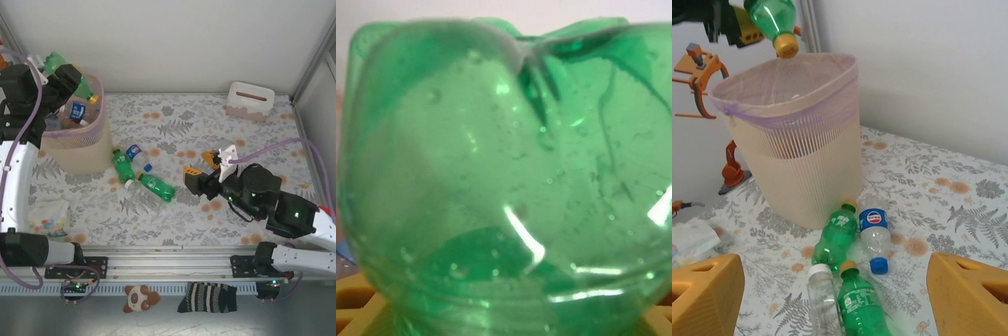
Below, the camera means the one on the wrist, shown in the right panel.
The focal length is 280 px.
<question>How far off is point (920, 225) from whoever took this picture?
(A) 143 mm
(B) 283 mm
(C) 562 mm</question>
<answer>C</answer>
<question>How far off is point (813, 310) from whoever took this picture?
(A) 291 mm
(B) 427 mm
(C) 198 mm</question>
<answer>B</answer>
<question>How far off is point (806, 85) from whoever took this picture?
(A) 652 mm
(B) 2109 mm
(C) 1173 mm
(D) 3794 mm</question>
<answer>A</answer>
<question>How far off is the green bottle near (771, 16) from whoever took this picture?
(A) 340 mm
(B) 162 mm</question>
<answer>A</answer>
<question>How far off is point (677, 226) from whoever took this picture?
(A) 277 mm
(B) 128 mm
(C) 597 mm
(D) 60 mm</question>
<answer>C</answer>
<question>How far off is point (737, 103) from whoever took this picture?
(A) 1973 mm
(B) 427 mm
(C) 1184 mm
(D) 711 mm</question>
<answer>B</answer>
